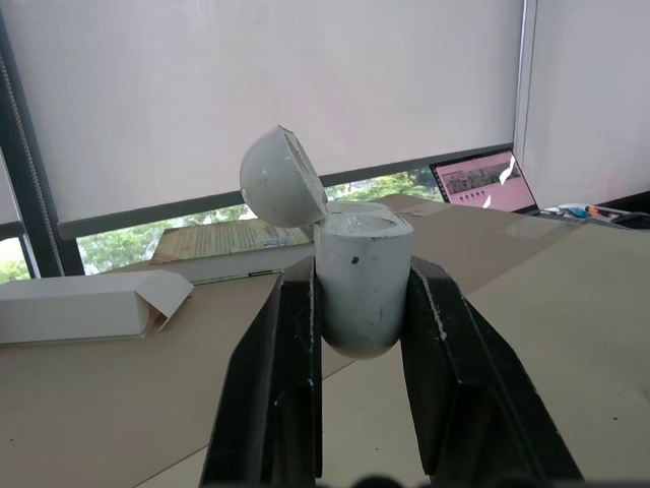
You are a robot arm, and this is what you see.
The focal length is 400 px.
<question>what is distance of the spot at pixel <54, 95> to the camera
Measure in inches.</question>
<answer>24 in or so.</answer>
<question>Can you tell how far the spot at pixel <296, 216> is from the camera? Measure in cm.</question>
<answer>I'd say 9 cm.</answer>
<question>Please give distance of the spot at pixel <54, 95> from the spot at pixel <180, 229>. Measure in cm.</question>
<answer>Roughly 30 cm.</answer>
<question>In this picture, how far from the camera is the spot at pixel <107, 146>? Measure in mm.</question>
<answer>It's 667 mm away.</answer>
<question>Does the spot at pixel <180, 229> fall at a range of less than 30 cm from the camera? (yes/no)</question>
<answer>No.</answer>
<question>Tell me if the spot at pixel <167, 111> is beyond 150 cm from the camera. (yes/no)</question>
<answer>No.</answer>
